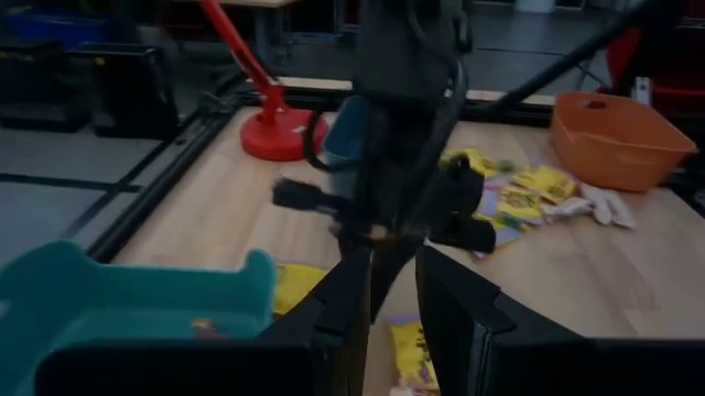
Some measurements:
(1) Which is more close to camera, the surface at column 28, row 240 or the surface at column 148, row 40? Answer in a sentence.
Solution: It's the surface at column 28, row 240.
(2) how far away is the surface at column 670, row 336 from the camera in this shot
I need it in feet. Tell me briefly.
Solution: About 1.1ft.
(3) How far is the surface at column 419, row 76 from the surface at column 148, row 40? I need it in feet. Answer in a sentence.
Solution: I get 12.3ft.
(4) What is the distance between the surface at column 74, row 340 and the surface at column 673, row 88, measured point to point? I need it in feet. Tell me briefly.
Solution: Close to 6.3ft.
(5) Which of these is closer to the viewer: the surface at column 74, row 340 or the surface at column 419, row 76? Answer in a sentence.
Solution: The surface at column 419, row 76 is nearer the lens.
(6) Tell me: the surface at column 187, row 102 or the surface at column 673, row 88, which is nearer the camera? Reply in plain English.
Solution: The surface at column 673, row 88, by the look of it.
